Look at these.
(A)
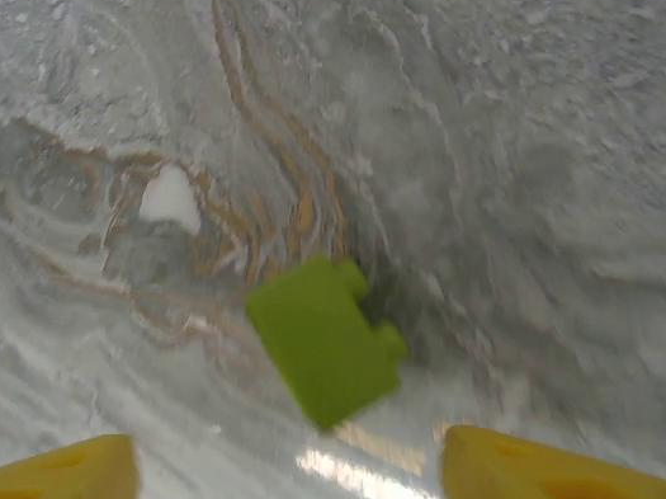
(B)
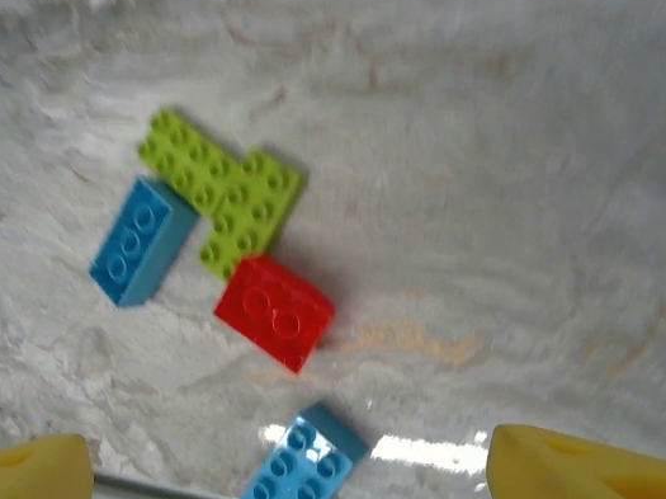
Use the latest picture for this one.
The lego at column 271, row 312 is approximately 4.8 cm in width.
